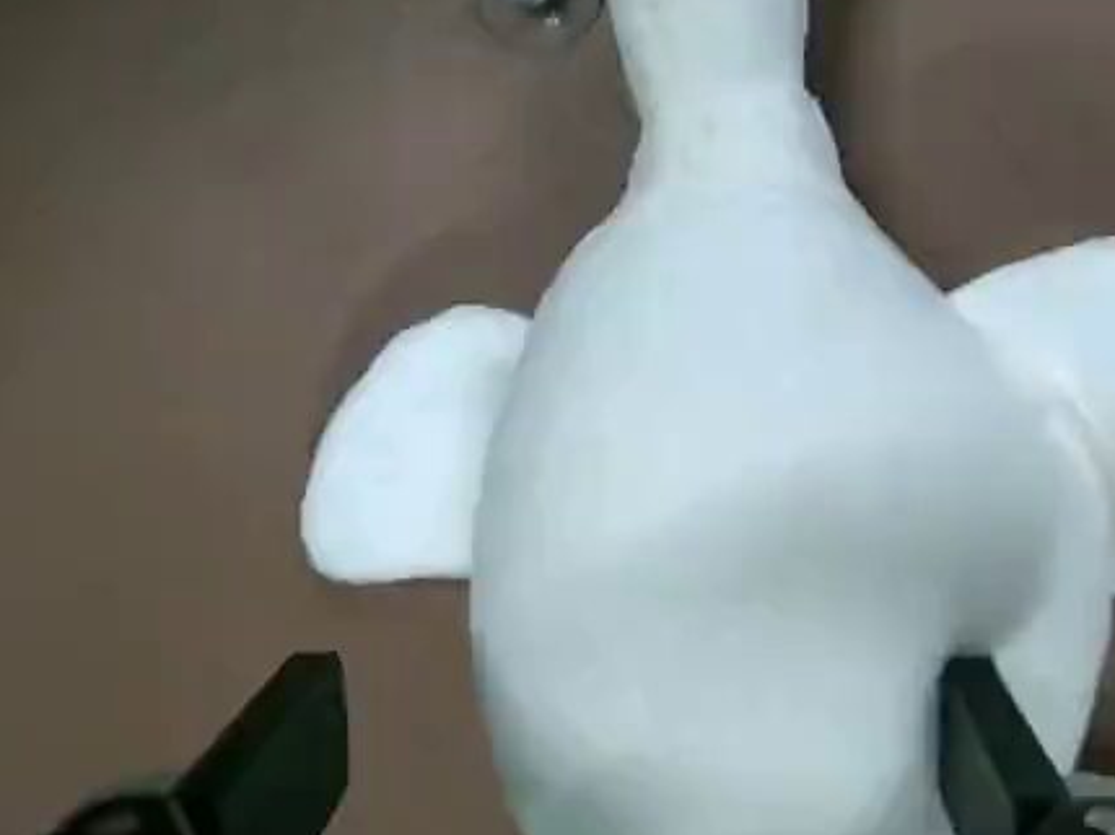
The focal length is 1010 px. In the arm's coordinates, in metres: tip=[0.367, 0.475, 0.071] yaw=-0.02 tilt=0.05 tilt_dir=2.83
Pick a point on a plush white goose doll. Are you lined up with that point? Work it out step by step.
Plush white goose doll: at (753, 465)
Where the gripper would land: (648, 664)
Gap right in the image ~ 0.016 m
Gap up in the image ~ 0.036 m
Image right, in the arm's axes = (cos(yaw), sin(yaw)) = (cos(-0.02), sin(-0.02)) = (1.000, -0.020)
Image up, in the arm's axes = (-sin(yaw), cos(yaw)) = (0.020, 1.000)
Move = gap right * image right + gap up * image up = 0.016 * (1.000, -0.020) + 0.036 * (0.020, 1.000) = (0.017, 0.036) m
Goal = tip + move = (0.367, 0.475) + (0.017, 0.036) = (0.384, 0.511) m
Length of the move = sqrt(0.017**2 + 0.036**2) = 0.040 m
Lined up (within 0.02 m)? 0.040 >= 0.02, so no
